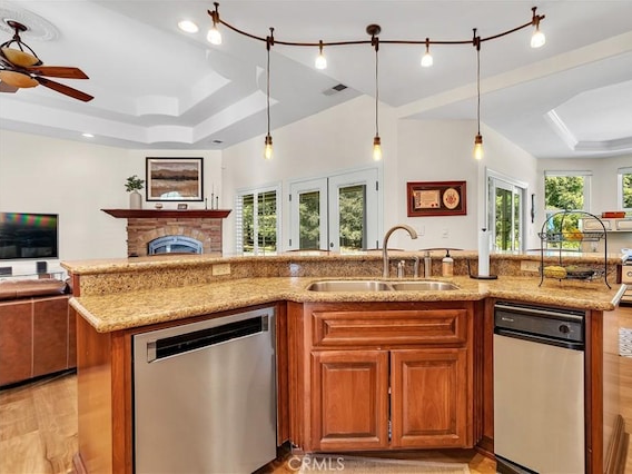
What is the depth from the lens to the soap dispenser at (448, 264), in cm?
231.6
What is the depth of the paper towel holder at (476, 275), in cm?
217.2
